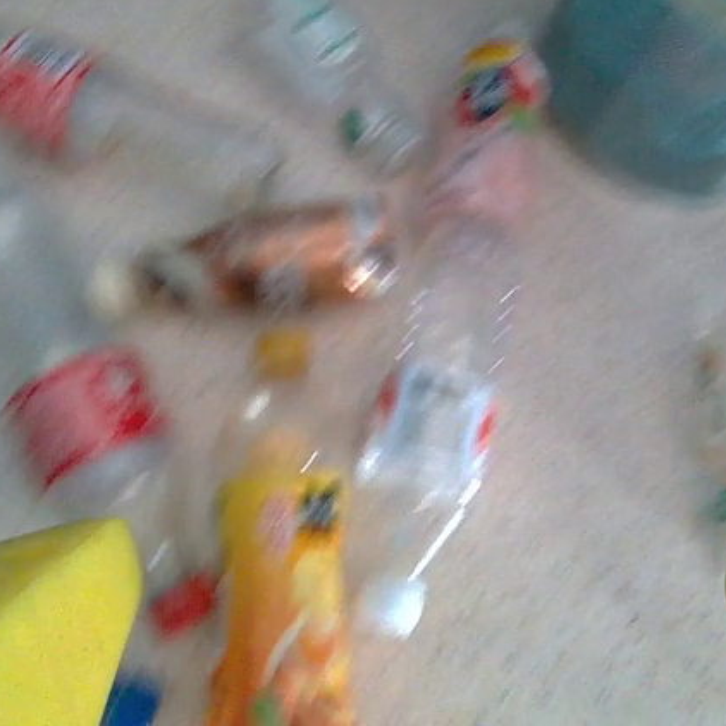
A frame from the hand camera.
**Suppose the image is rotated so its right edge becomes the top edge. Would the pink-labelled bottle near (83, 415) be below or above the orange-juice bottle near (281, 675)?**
below

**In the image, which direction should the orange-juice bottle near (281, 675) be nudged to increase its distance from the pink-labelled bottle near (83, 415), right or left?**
right

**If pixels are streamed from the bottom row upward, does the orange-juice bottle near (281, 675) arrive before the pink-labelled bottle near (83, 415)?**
yes

